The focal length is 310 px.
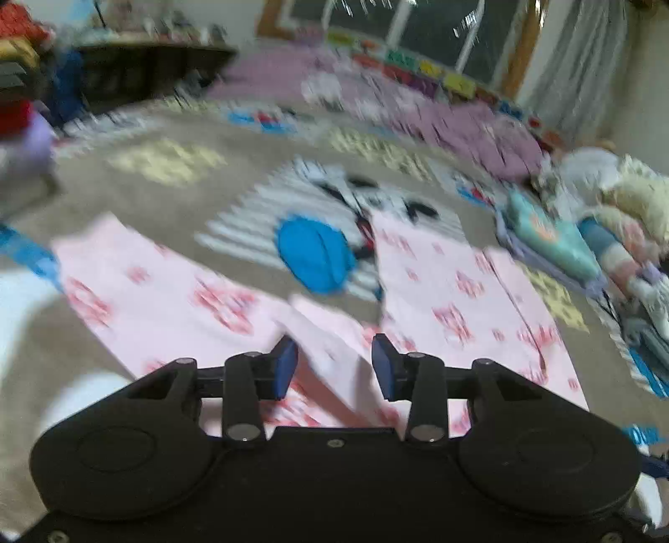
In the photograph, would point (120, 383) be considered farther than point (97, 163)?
No

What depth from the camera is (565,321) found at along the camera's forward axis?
352 millimetres

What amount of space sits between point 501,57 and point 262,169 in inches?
69.67

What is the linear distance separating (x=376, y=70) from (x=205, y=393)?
1.76 m

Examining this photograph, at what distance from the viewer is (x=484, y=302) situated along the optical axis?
0.31 meters

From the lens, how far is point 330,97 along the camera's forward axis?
1.20 meters

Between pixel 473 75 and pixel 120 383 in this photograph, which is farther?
pixel 473 75

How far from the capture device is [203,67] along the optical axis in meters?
1.47

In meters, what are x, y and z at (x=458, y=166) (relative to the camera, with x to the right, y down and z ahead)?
(0.443, -0.370, 1.031)

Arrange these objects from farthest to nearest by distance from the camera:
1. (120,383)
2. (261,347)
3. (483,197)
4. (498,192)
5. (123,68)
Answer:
1. (123,68)
2. (498,192)
3. (483,197)
4. (261,347)
5. (120,383)

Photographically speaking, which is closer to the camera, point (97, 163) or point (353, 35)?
point (97, 163)

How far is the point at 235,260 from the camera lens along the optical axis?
0.25 metres

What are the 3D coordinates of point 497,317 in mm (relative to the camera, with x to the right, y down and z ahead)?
(170, 52, 295)

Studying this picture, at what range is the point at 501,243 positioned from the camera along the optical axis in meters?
0.48

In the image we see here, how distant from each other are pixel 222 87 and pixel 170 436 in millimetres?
1595

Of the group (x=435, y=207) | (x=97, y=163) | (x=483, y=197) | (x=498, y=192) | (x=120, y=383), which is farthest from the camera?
(x=498, y=192)

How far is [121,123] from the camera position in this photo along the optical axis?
0.46 metres

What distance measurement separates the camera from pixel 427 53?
4.436ft

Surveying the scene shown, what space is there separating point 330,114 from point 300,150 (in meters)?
0.64

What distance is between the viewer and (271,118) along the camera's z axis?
2.475 feet

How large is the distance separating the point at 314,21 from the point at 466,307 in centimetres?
173.8

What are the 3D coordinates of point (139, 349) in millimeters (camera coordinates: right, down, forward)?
(-114, 47, 150)

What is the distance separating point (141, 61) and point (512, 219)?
213.7cm
